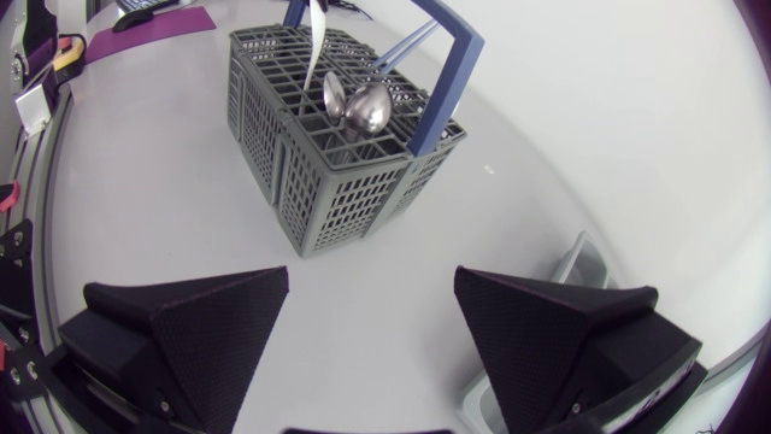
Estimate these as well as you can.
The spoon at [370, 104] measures 0.030 metres across.
